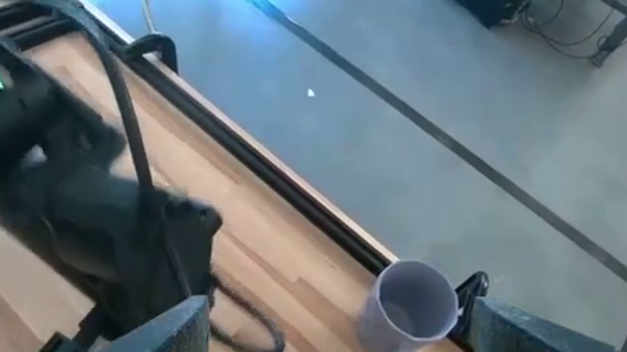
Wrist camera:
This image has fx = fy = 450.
Along the gripper's pointing direction, the cup seen at (411, 309) lies ahead of the fingertips by 34.8cm.
Relative to the gripper, the cup seen at (411, 309) is on the right.
